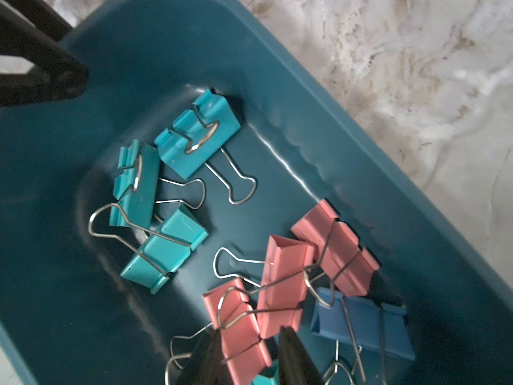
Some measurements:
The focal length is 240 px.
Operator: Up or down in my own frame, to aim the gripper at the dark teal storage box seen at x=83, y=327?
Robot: Down.
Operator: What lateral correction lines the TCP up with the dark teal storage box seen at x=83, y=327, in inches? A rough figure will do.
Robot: Left: 4 in.
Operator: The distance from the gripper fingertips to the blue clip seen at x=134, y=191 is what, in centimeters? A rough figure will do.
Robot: 11 cm.
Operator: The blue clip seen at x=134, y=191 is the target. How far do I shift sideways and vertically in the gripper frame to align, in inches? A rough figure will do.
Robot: Left: 3 in, up: 1 in.
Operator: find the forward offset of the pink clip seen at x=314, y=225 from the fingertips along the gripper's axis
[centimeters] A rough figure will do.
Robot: 6 cm.
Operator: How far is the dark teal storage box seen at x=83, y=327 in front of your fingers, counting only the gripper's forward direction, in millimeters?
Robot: 23 mm.
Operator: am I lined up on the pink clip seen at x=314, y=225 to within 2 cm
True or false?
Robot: False.
